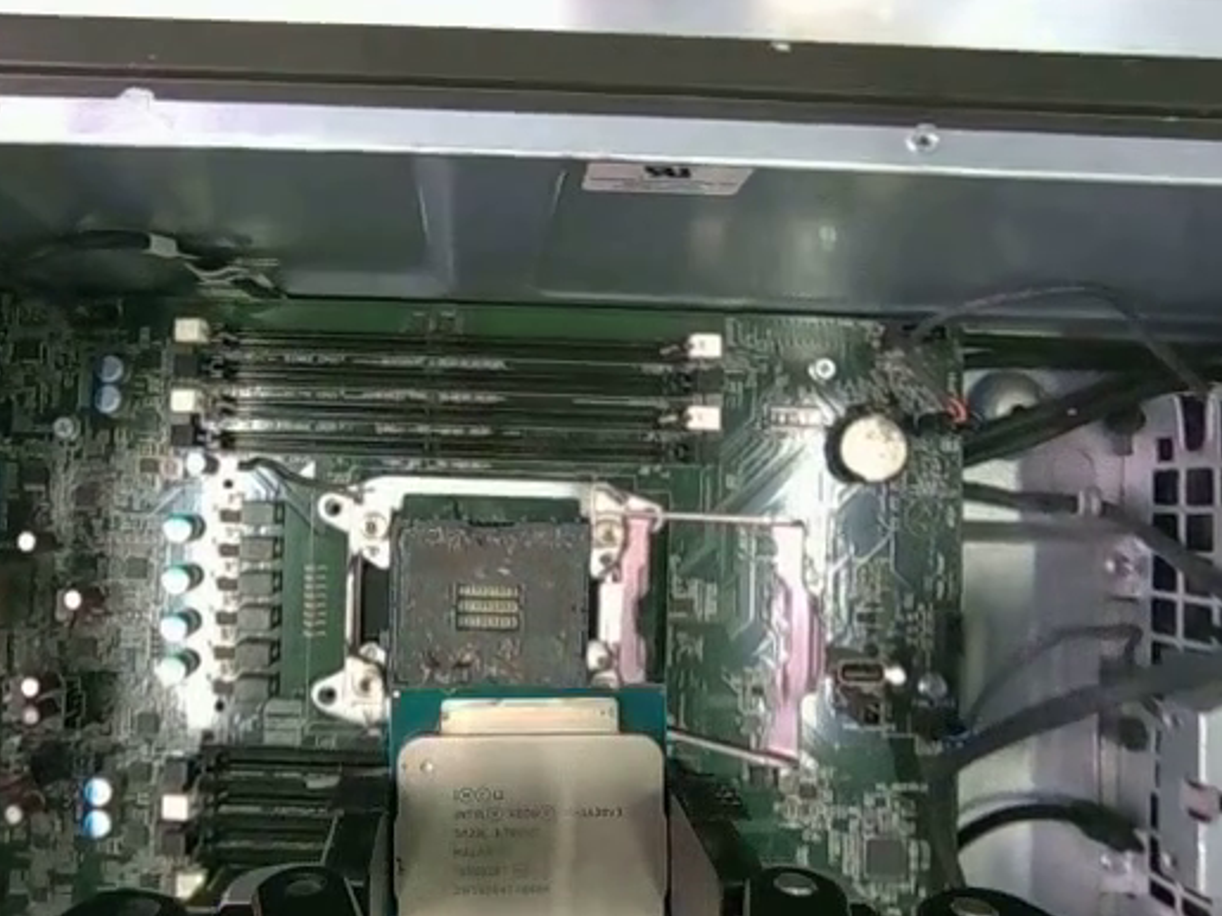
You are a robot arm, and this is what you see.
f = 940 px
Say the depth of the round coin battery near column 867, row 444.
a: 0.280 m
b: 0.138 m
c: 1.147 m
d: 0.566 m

a

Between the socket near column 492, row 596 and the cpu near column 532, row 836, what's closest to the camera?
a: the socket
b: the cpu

b

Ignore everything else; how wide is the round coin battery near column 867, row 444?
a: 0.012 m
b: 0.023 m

b

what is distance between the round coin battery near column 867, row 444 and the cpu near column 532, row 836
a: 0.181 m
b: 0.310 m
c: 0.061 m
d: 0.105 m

a

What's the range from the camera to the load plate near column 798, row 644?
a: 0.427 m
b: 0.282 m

b

